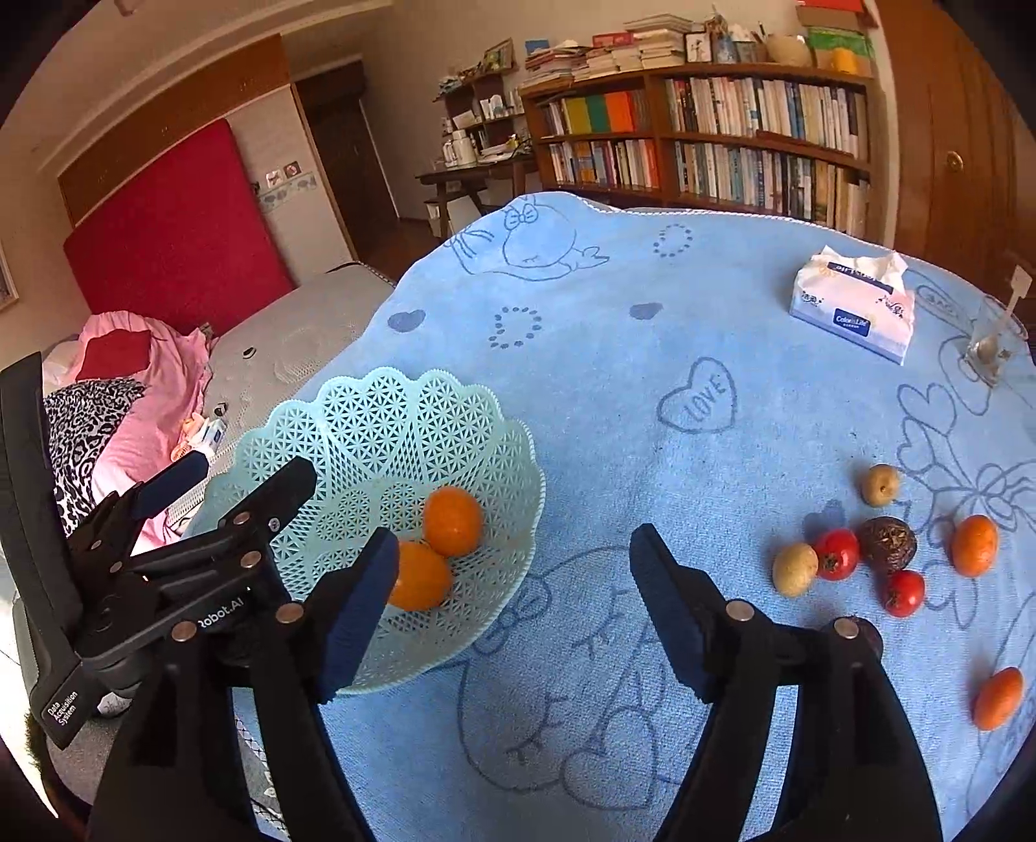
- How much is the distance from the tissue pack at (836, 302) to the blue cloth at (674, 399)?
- It's about 19.3 centimetres.
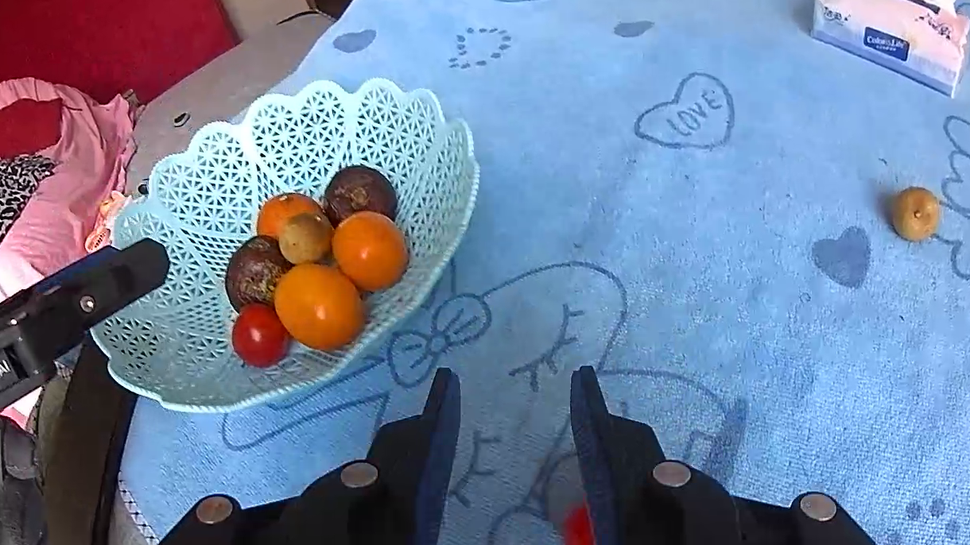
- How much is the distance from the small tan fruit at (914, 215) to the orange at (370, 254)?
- It's about 25.8 centimetres.
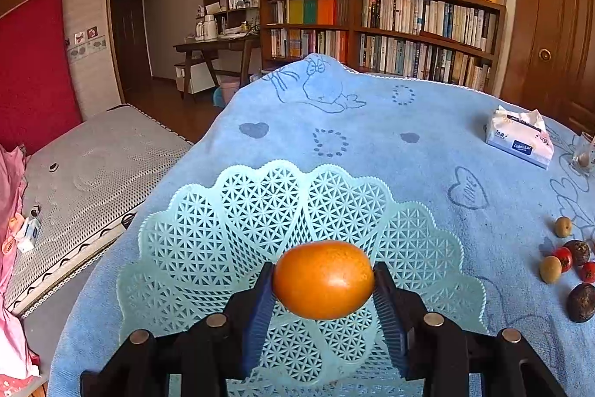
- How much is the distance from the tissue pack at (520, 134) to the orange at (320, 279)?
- It's about 43.3 centimetres.
